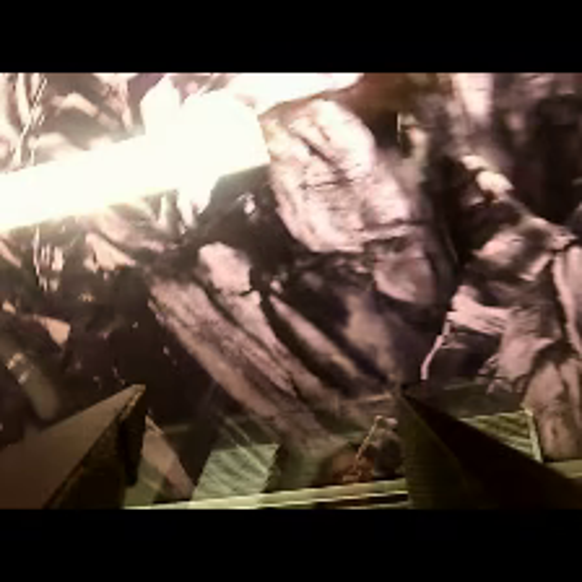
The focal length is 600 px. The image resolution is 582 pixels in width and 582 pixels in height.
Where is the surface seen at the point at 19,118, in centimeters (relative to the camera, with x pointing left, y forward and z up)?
(12.3, 31.3, 10.7)

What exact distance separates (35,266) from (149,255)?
0.246 ft

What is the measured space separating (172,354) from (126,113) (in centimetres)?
14.6

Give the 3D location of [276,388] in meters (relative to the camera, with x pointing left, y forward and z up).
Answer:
(-0.014, 0.371, -0.041)

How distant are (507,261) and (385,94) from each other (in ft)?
0.338

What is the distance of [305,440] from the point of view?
1.271 feet

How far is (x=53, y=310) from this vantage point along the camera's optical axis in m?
0.374

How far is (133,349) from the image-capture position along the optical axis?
37.7cm

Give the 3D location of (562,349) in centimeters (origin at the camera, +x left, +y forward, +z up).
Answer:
(-16.4, 31.9, -1.4)

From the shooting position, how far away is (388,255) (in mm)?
311

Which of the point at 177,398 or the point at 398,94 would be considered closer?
the point at 398,94

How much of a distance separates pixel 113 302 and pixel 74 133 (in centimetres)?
10.1

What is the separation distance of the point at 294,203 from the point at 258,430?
0.167m

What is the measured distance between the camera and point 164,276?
34.5 centimetres

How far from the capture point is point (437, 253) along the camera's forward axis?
0.305m

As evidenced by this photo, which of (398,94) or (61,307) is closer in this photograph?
(398,94)

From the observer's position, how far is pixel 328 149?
28.9cm

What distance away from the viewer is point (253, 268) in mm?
331

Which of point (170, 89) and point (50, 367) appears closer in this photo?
point (170, 89)

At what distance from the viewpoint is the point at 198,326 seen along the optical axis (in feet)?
1.175

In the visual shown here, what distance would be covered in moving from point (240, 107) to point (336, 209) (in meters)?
0.069
